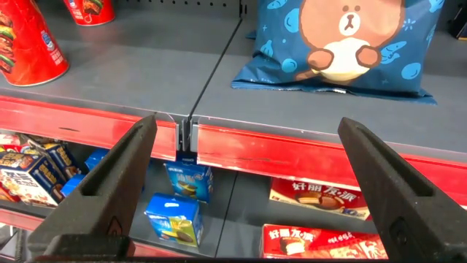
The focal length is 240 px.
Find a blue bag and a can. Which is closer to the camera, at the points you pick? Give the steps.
Blue bag: at (339, 46), depth ≈ 24.3 cm
Can: at (93, 13), depth ≈ 40.5 cm
Depths: 24.3 < 40.5
Closer to the camera: blue bag
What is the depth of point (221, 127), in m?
0.239
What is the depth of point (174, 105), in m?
0.255
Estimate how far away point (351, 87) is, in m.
0.273
